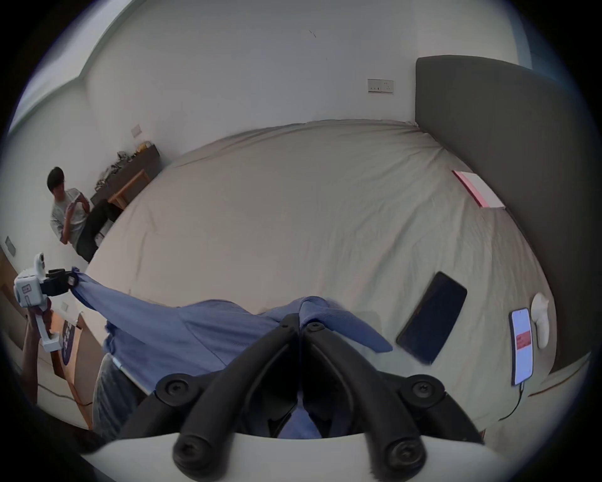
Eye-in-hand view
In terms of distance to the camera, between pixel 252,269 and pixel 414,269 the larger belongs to pixel 252,269.
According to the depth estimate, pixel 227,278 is 35 cm from the camera.
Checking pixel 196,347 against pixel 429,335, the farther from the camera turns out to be pixel 196,347.
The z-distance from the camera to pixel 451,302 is 23 cm.
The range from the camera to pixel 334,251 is 35 cm.
